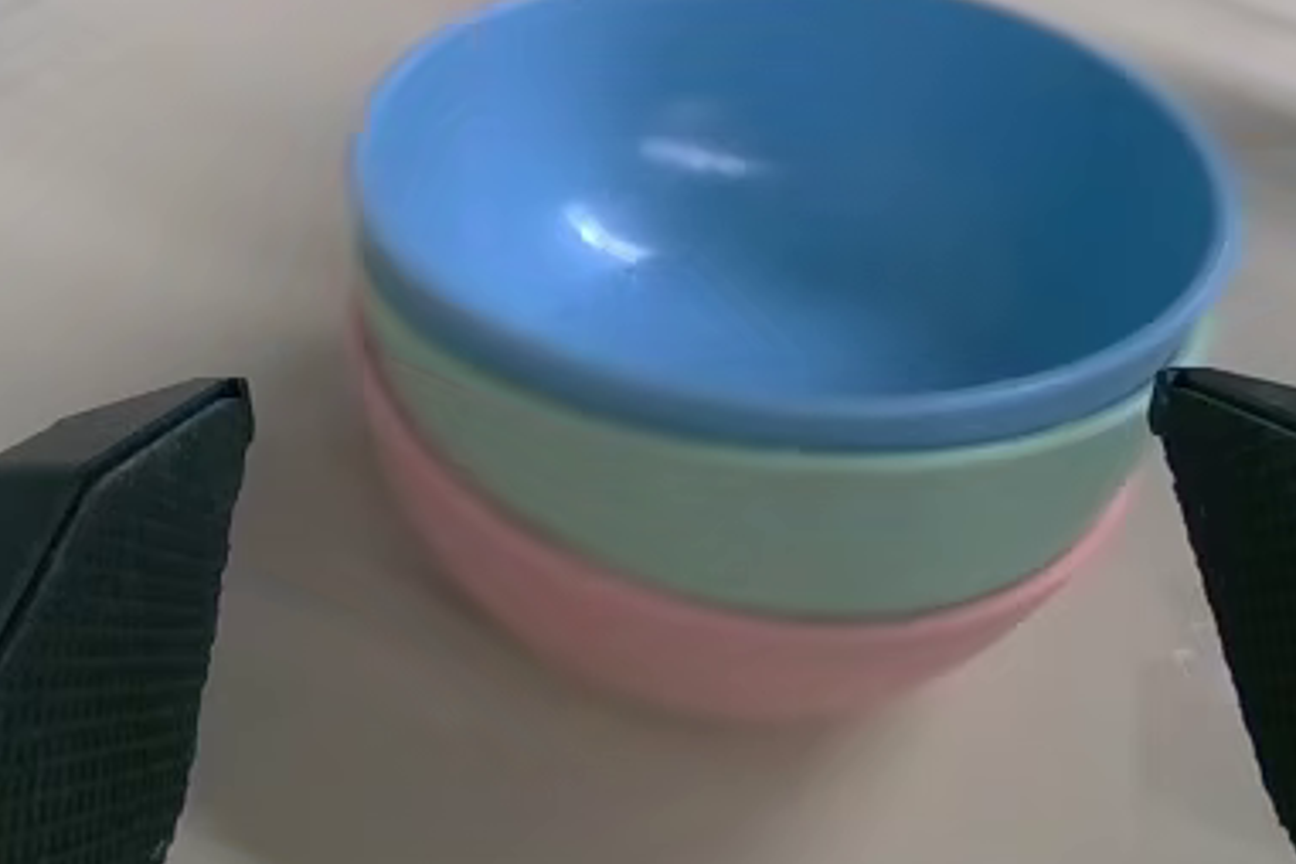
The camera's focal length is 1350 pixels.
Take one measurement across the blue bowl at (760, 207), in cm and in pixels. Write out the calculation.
Real span ≈ 13.0 cm
Edge pixels: (358, 207), (1233, 207)
Span in pixels = 1233 − 358 = 875 px
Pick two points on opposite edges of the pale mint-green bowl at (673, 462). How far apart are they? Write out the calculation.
Real span ≈ 9.6 cm
Edge pixels: (417, 426), (1094, 523)
Span in pixels = √((1094 − 417)² + (523 − 426)²) = 684 px
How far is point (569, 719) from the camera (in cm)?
21.9
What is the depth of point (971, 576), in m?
0.179
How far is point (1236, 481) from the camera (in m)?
0.091
